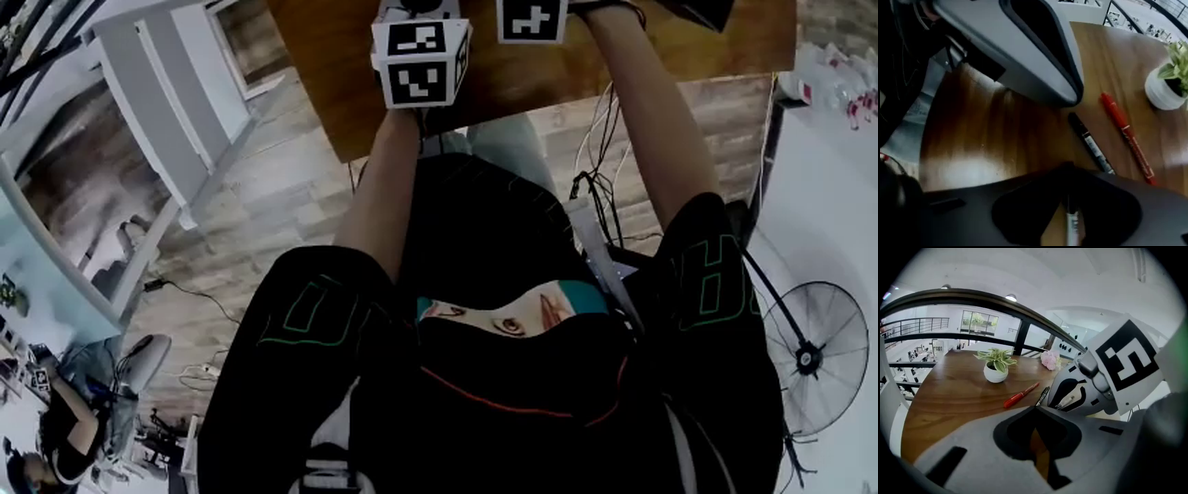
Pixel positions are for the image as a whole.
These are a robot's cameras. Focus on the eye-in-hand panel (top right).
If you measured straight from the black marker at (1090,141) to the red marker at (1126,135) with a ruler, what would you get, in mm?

about 44 mm

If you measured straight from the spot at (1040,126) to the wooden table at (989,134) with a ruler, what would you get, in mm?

about 64 mm

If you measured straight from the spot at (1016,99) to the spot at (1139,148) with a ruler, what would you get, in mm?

about 161 mm

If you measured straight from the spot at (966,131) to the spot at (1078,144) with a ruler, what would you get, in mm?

about 146 mm

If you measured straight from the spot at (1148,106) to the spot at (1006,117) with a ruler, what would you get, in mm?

about 193 mm

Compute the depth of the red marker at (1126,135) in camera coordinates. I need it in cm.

about 9.3 cm

